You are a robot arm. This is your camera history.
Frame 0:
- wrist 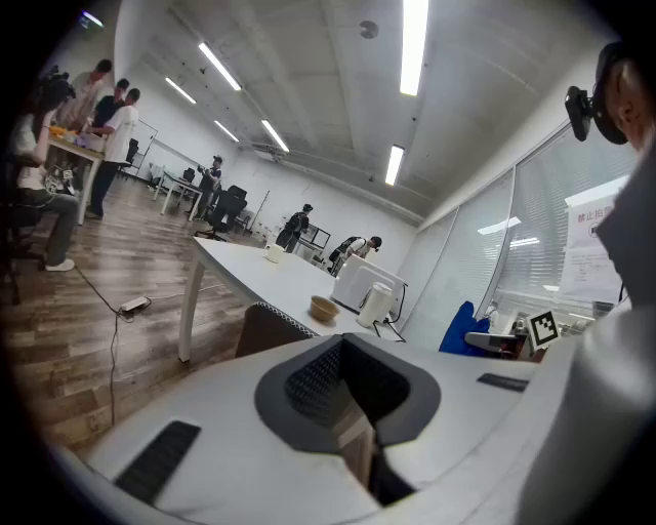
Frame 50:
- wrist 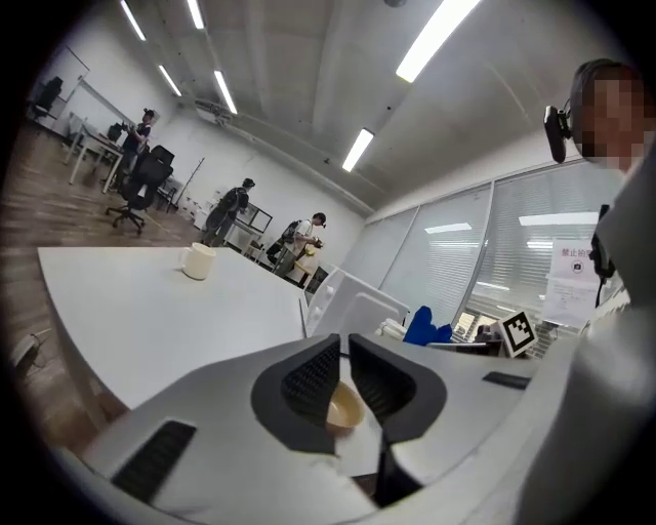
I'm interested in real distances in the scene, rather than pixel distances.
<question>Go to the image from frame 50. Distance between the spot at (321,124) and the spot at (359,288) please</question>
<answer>3.73 m</answer>
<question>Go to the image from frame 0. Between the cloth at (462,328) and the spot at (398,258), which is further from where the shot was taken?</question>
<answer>The spot at (398,258)</answer>
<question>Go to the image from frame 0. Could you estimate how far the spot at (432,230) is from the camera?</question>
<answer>2.63 m</answer>
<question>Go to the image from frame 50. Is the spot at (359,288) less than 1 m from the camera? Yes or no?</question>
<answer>Yes</answer>
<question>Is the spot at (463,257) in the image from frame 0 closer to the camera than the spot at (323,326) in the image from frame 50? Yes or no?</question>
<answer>No</answer>
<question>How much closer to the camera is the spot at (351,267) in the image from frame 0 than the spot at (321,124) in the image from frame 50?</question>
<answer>1.97 m</answer>
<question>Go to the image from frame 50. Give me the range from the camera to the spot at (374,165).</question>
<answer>3.17 m</answer>
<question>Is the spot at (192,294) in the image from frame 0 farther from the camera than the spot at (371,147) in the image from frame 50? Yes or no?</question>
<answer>No</answer>
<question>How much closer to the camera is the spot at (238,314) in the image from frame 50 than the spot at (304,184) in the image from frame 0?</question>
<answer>4.00 m</answer>
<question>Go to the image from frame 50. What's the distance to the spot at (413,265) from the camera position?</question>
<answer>1.53 m</answer>
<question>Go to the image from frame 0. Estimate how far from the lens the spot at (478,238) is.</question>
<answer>1.14 m</answer>
